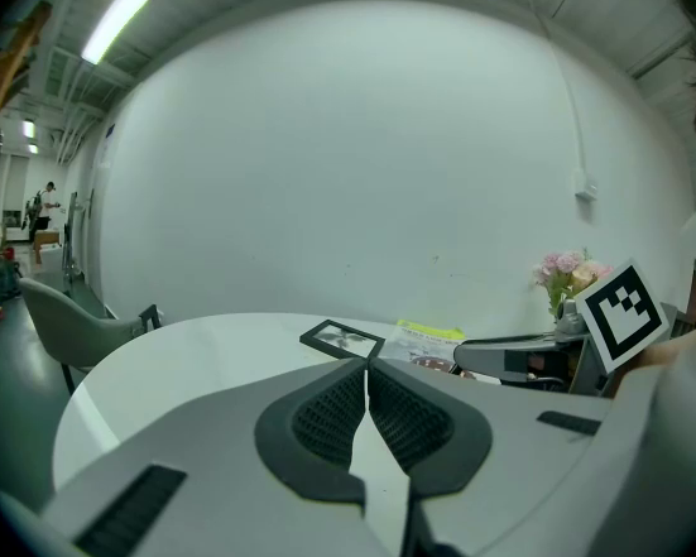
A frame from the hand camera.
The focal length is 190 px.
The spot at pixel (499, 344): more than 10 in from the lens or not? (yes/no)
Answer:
No.
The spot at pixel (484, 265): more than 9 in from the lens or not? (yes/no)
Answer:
Yes.
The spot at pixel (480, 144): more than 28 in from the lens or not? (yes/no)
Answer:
No.
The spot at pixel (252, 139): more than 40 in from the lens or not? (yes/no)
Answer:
No.
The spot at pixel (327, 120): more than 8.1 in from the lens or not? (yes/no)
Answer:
Yes.
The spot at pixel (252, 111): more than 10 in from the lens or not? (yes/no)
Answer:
Yes.
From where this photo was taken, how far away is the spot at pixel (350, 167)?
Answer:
20.4 in.
